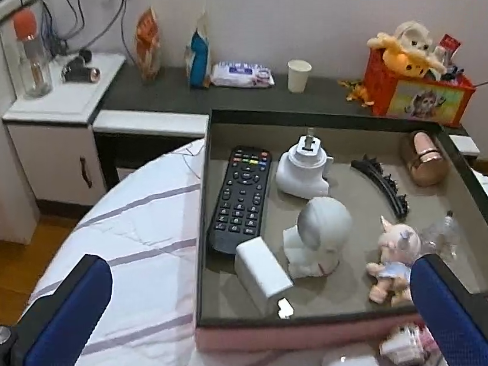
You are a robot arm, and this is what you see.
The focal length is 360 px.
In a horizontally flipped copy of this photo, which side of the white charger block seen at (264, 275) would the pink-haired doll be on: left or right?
left

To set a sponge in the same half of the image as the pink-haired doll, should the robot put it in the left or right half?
right

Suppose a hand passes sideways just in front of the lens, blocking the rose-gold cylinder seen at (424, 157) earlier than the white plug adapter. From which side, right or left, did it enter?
right

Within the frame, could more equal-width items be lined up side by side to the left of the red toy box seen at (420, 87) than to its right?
yes

